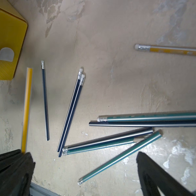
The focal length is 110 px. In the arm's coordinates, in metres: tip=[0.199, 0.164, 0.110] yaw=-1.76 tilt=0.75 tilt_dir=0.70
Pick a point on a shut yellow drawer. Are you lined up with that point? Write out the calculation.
Shut yellow drawer: pixel (6, 50)
Where the gripper would land if it went straight down: (121, 130)
Gap right in the picture: about -0.296 m
Gap up in the picture: about 0.163 m
Picture right, in the arm's axes = (cos(yaw), sin(yaw)) = (cos(-1.76), sin(-1.76)) = (-0.188, -0.982)
Picture up, in the arm's axes = (-sin(yaw), cos(yaw)) = (0.982, -0.188)
Move = gap right * picture right + gap up * picture up = -0.296 * (-0.188, -0.982) + 0.163 * (0.982, -0.188) = (0.216, 0.260) m
New position = tip + move = (0.199, 0.164) + (0.216, 0.260) = (0.415, 0.424) m
Distance to move = sqrt(0.216^2 + 0.260^2) = 0.338 m
Lined up (within 0.02 m)? 0.338 >= 0.02, so no
